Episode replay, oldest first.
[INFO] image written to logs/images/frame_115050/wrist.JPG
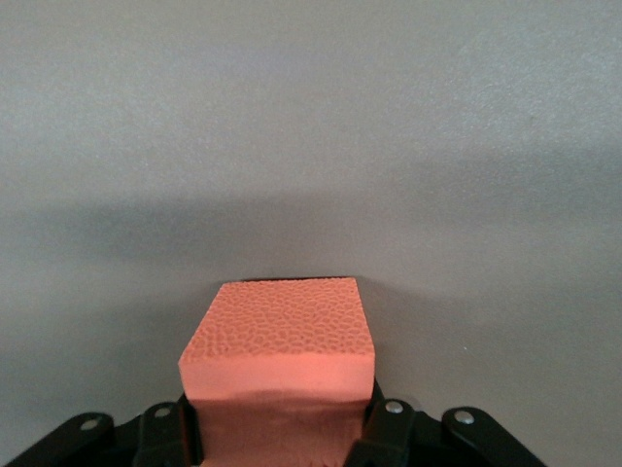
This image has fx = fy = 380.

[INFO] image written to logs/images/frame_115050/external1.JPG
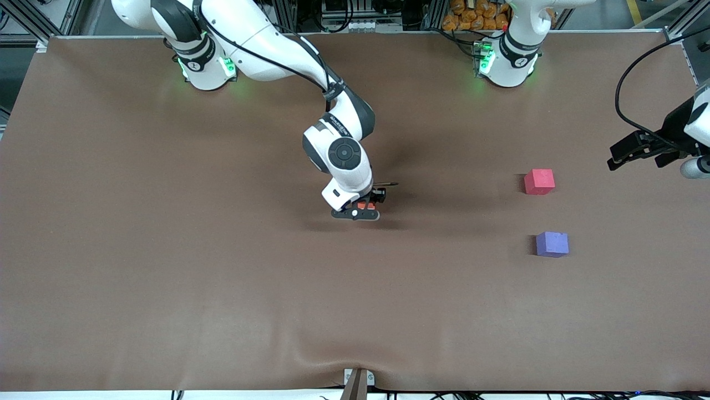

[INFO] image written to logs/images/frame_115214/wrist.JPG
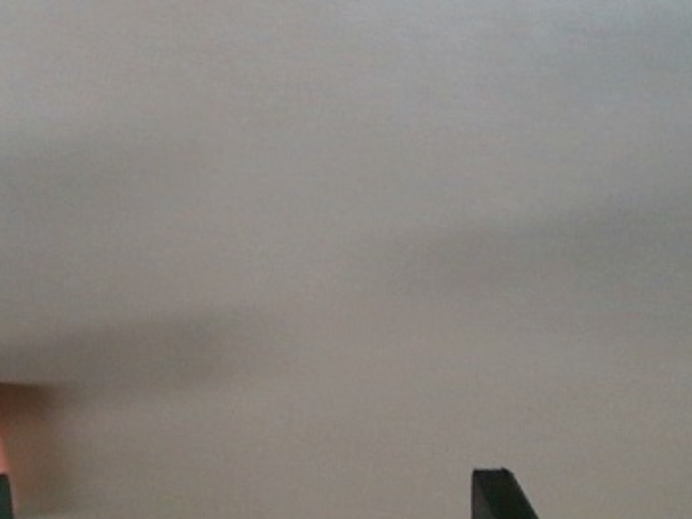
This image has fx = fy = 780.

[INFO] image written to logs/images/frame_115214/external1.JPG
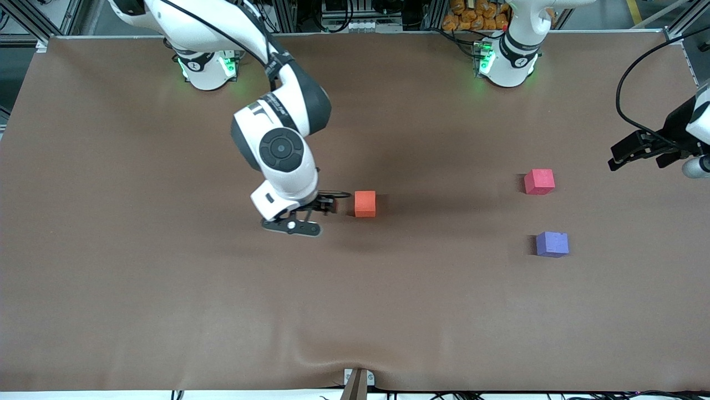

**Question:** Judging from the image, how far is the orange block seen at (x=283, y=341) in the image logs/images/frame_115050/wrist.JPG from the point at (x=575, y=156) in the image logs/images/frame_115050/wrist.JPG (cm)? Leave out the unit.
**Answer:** 13.6

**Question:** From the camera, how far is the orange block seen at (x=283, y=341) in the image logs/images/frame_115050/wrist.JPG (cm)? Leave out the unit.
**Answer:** 12.1

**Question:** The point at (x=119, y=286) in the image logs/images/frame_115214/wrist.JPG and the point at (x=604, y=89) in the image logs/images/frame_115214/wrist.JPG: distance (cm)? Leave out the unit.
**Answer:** 23.4

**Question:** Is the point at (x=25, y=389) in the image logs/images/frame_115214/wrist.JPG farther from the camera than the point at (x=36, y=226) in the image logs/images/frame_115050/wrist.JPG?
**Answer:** Yes

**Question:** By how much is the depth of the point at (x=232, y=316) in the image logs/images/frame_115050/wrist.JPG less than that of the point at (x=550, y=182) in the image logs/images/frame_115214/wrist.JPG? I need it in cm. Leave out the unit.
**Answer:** 22.1

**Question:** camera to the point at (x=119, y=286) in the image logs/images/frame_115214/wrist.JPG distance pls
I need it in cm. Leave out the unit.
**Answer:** 34.5

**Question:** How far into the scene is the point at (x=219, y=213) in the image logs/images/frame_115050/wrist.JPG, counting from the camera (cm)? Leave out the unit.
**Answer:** 16.3

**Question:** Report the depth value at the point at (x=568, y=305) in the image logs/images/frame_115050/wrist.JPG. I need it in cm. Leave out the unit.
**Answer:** 16.1

